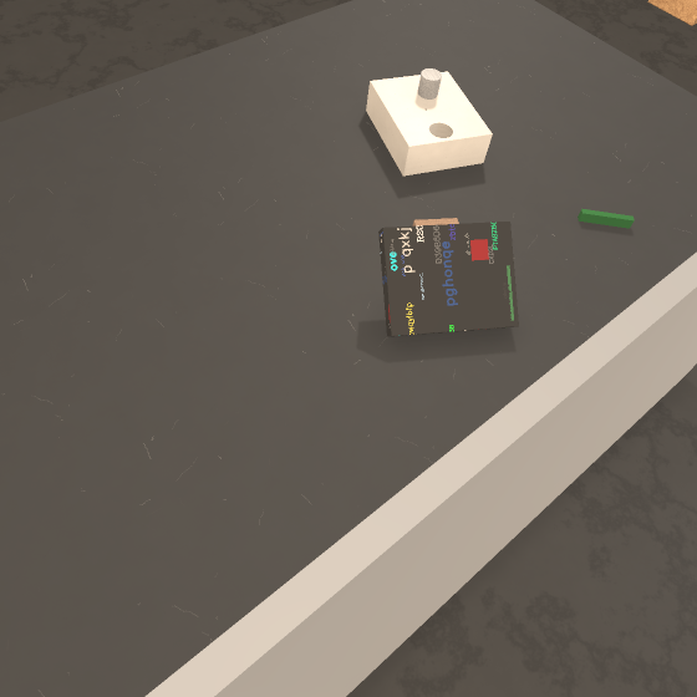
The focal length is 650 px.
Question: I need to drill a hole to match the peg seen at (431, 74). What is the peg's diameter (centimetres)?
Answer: Roughly 3.5cm

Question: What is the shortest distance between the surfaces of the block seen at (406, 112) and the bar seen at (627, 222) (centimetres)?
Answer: Roughly 18.4cm

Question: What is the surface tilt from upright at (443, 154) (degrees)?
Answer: Roughly 0°

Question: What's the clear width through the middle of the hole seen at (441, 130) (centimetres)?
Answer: Roughly 4.0cm

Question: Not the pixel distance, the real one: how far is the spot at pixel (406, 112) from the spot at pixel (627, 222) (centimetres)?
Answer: Roughly 40.1cm

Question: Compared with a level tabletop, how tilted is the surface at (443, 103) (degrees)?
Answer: Roughly 0°

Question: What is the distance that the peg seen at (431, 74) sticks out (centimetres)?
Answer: Roughly 3.5cm

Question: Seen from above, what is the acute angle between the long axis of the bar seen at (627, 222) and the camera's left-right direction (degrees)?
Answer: Roughly 6°

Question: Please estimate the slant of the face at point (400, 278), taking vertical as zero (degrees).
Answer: Roughly 56°

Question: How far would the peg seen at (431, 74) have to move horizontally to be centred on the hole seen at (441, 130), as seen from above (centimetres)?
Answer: Roughly 10.1cm

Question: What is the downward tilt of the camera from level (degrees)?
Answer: Roughly 54°

